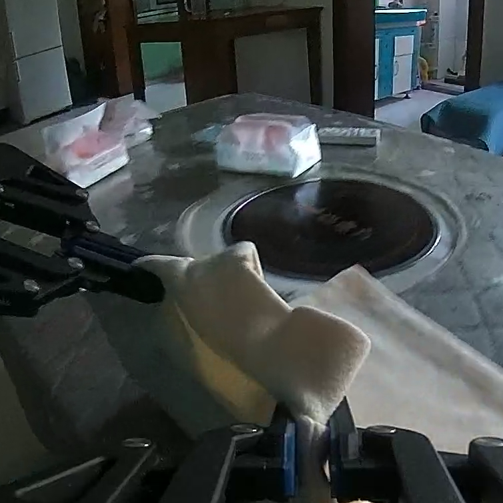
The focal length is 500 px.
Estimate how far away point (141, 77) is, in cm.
367.6
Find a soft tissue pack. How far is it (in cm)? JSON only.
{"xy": [281, 145], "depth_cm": 65.5}
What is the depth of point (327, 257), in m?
0.516
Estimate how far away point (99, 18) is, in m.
3.919
